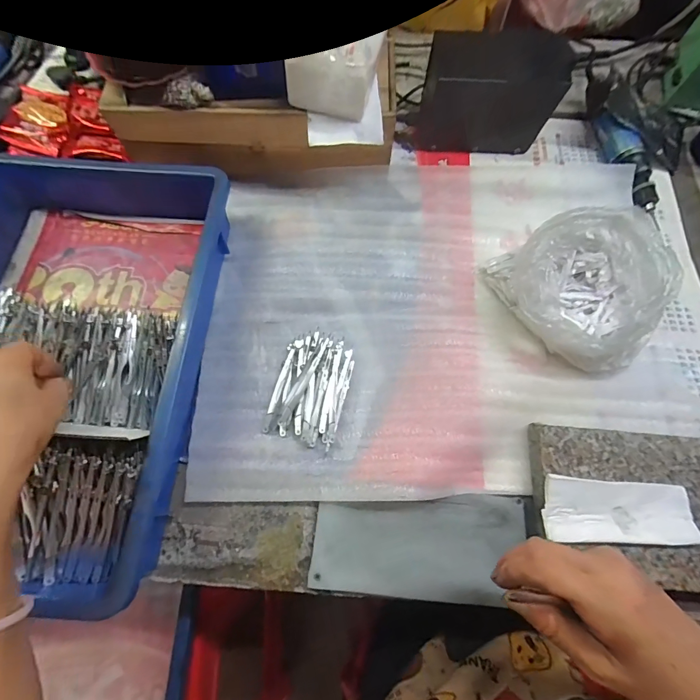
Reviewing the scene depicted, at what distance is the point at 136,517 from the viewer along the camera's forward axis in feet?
0.951

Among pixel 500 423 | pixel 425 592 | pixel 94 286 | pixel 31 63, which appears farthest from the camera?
pixel 31 63

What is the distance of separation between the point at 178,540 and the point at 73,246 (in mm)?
381

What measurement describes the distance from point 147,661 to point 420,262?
591 millimetres

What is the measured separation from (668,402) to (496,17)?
2.262 ft

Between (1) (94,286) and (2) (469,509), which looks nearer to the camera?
(2) (469,509)

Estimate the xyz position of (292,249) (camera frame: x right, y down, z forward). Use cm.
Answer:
(-7.2, -12.5, 46.1)

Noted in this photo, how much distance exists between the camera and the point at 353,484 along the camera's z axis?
353 mm

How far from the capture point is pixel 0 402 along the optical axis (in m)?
0.242

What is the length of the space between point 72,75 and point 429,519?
739 mm

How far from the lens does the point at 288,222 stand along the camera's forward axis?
47.8 cm

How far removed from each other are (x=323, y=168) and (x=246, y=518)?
16.92 inches

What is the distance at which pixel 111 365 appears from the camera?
0.351 m

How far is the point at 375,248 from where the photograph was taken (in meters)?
0.456

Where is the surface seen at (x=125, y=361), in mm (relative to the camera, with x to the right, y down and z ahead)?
(-215, 11, 354)

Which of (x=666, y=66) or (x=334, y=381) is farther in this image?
(x=666, y=66)

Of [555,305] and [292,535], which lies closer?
[292,535]

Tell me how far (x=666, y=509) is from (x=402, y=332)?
291 millimetres

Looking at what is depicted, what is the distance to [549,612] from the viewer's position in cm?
22.7

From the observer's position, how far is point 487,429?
0.379 metres

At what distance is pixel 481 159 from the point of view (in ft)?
1.740

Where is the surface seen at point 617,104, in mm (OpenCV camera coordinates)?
(371, -341, 512)

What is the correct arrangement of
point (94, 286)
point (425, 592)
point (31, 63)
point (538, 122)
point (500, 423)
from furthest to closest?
point (31, 63), point (538, 122), point (94, 286), point (500, 423), point (425, 592)
